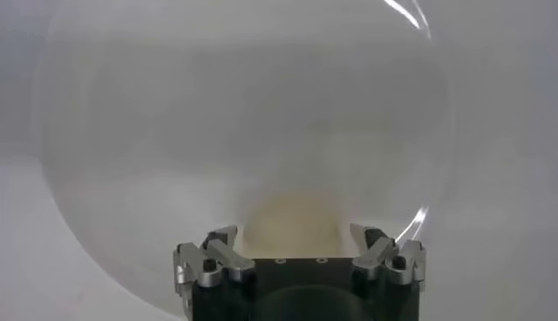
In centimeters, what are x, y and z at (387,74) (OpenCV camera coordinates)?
(8.5, -7.2, 23.1)

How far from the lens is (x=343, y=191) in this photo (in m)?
0.237

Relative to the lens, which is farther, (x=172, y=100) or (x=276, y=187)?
(x=276, y=187)

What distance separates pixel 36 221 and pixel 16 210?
17 millimetres

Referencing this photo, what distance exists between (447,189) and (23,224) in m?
0.333

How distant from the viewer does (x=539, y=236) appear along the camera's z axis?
0.231m

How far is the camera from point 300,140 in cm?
22.8

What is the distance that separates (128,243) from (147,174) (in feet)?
0.181

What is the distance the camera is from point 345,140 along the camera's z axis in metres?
0.231

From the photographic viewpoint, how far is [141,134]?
22.1 centimetres

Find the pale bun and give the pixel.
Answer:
(290,222)

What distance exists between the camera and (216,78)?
21.8 cm

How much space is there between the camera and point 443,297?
0.228 m

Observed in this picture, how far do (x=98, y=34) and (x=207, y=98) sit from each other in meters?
0.093

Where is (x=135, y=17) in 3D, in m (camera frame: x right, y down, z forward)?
(-0.112, -0.111, 0.219)

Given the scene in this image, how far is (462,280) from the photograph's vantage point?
0.230 metres
